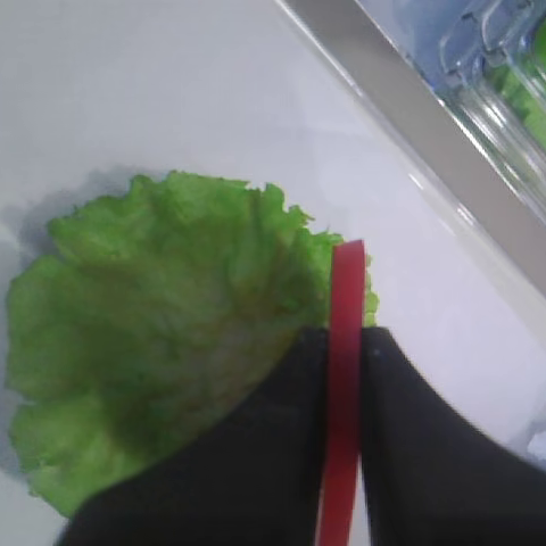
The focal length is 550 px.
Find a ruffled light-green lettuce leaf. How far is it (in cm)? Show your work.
Position in the image: (151, 330)
Edges: (21, 396), (301, 209)
Size in pixels = √((301 − 21)² + (396 − 209)²) = 337 px
Real size ≈ 8.5 cm
Distance from the camera = focal length × real size ÷ size in pixels = 550 × 8.5 ÷ 337 = 13.9 cm
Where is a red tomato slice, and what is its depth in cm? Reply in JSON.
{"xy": [348, 296], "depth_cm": 12.1}
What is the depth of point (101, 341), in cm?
13.8
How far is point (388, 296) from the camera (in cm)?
22.9
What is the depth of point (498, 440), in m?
0.254
